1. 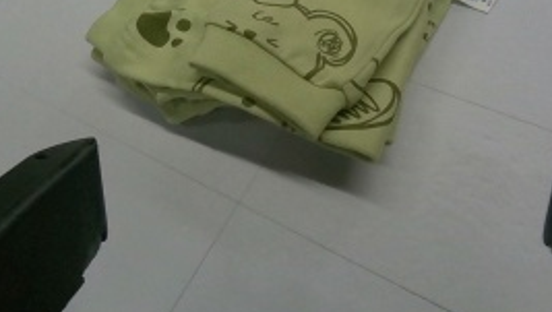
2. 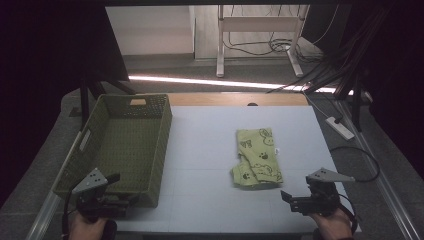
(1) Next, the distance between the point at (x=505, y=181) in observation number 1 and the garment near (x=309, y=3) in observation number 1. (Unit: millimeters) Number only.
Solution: 119
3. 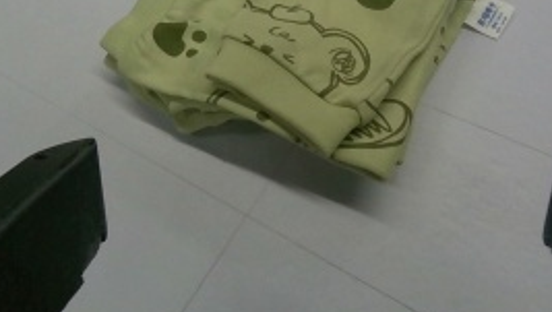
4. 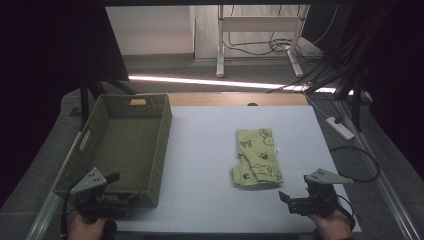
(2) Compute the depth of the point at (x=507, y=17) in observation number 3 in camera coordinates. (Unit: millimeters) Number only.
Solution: 241
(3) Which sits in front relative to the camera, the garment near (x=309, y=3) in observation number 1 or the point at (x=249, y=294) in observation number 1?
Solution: point at (x=249, y=294) in observation number 1
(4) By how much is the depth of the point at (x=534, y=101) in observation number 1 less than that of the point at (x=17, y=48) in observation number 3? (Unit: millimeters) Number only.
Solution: 57
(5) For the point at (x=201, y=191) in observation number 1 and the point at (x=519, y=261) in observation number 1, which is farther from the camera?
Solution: point at (x=201, y=191) in observation number 1
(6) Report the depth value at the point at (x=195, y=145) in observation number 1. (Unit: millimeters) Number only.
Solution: 216
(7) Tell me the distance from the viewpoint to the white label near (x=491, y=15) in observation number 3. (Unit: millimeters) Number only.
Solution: 242
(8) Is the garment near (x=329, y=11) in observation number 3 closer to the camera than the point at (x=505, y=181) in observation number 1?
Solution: no
